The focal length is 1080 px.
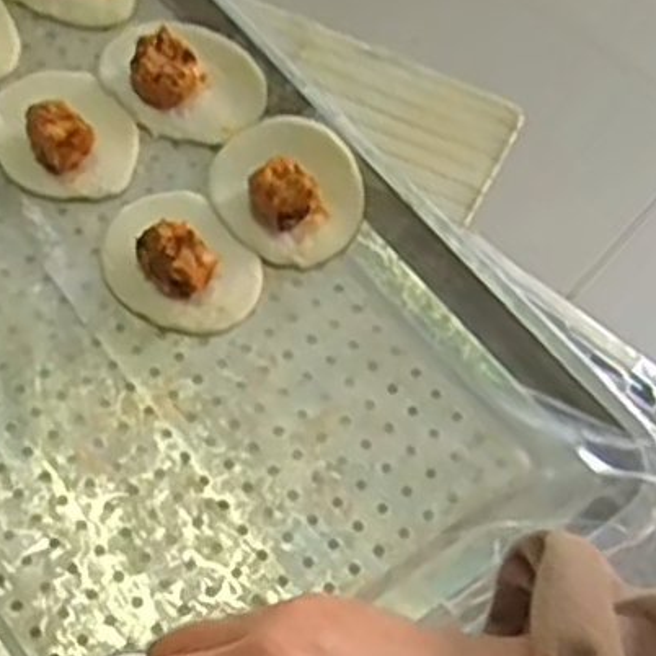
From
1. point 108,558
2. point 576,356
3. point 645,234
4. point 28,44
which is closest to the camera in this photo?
point 108,558

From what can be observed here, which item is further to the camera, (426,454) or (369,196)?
(369,196)

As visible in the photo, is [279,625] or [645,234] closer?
[279,625]

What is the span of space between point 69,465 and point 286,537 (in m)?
0.122

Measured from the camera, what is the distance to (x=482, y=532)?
561 millimetres

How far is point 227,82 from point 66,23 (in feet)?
0.377

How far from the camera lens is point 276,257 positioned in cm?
63.3

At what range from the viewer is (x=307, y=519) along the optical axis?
0.565m

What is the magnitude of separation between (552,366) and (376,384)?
0.311 feet

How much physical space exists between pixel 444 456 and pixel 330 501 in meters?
0.067

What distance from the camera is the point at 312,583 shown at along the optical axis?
0.547m

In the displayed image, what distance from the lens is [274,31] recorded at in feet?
2.347

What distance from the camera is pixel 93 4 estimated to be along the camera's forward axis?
694mm

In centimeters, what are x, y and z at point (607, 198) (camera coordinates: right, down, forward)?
(40.8, -18.6, 169.4)

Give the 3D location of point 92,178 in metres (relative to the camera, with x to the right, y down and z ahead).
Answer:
(-0.139, -0.088, 0.638)

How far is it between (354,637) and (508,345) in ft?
1.053

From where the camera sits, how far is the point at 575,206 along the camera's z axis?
1673 mm

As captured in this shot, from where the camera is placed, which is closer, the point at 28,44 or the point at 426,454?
the point at 426,454

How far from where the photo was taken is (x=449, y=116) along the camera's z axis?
2.291 ft

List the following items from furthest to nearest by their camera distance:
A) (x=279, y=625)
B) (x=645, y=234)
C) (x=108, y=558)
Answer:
1. (x=645, y=234)
2. (x=108, y=558)
3. (x=279, y=625)

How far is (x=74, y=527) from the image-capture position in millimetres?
543

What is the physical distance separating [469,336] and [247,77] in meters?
0.210

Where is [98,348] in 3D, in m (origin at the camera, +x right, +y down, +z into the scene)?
(-0.128, 0.011, 0.594)
